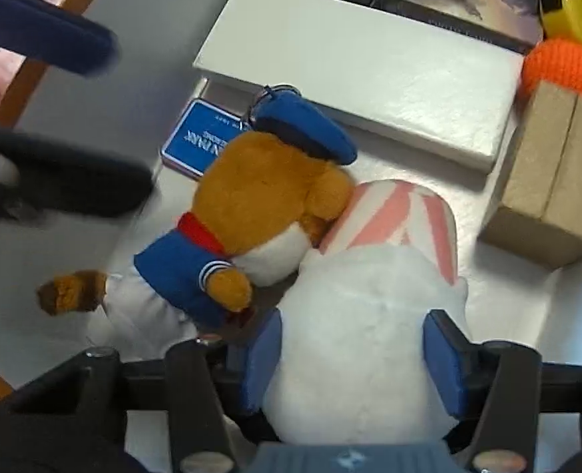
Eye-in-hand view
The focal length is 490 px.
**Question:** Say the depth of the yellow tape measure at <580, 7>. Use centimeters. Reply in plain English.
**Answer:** The estimated depth of the yellow tape measure at <580, 7> from the camera is 19.5 cm.

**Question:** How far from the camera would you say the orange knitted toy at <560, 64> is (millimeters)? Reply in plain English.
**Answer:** Relative to the camera, the orange knitted toy at <560, 64> sits at a depth of 190 mm.

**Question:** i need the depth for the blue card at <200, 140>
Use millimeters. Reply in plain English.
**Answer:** From the viewpoint of this photo, the blue card at <200, 140> is 252 mm away.

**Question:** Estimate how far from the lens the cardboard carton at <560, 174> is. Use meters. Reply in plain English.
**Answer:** The estimated depth of the cardboard carton at <560, 174> from the camera is 0.163 m.

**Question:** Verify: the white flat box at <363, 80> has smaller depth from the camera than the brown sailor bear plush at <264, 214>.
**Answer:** no

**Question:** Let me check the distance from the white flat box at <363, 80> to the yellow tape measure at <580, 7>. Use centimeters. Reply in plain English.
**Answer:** Measured in 3D, the distance from the white flat box at <363, 80> to the yellow tape measure at <580, 7> is 11.6 cm.

